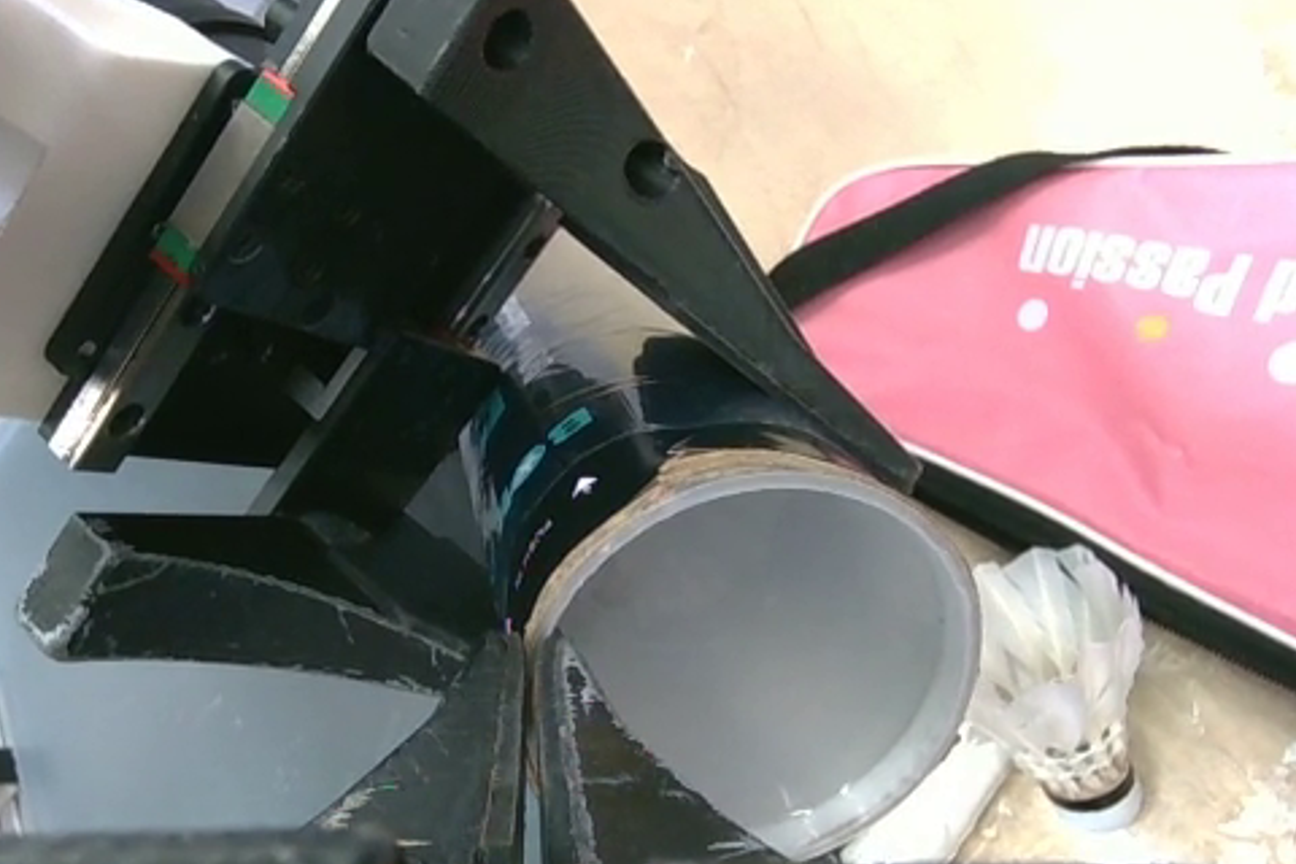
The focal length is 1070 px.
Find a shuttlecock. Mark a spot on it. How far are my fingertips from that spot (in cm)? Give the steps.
Where the fingertips would meet: at (535, 654), depth ≈ 14.9 cm
Shuttlecock: at (1059, 657), depth ≈ 29.7 cm
Ahead = object depth - fingertip depth = 29.7 - 14.9 = 14.8 cm
Right of the fingertips ≈ 14.6 cm
Down from the fingertips ≈ 1.9 cm
Straight-line distance = √(ahead² + right² + down²) = √(14.8² + 14.6² + 1.9²) = 20.9 cm
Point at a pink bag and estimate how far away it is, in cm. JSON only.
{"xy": [1127, 355], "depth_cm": 31.7}
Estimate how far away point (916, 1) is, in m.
0.415
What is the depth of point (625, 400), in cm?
16.9
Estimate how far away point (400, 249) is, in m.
0.165
